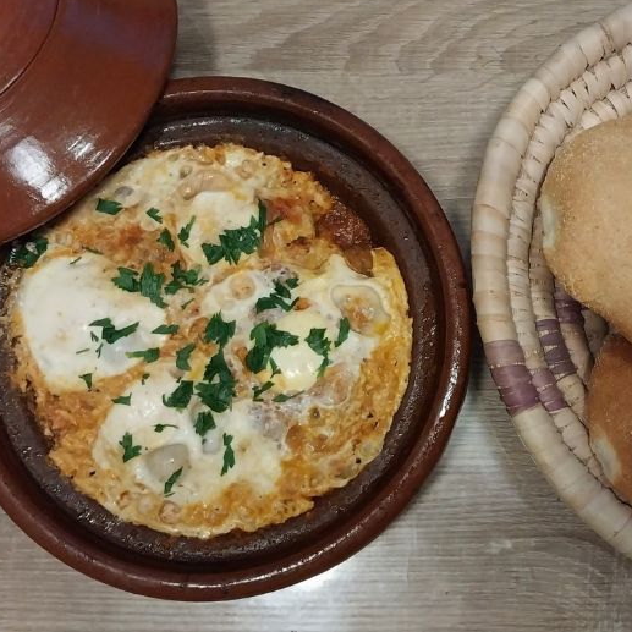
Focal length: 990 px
Please compute the straight-line distance between the glazed red clay rim @ (341, 533) and the baked egg dish @ (208, 341). [cm] Roughly is fine.
11 centimeters
What distance separates the glazed red clay rim @ (341, 533) from the camera, in cm? Roughly is fine.
45 centimeters
Say whether the point at (183, 371) is located less than 91 centimeters from the camera that shot this. (yes/no)
yes
